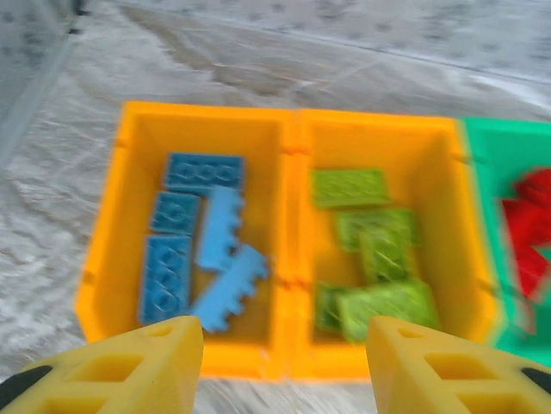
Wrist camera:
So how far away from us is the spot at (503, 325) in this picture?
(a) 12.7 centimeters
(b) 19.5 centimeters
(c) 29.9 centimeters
b
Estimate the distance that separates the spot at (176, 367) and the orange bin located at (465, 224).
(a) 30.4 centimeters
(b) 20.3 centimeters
b
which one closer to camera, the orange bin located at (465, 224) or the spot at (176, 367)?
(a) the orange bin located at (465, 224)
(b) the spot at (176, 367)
b
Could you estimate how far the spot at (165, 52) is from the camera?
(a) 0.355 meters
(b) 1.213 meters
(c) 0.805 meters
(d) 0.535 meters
a
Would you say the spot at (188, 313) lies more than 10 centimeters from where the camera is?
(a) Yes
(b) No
a
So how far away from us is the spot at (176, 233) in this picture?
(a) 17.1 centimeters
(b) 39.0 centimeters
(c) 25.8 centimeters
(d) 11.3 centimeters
c
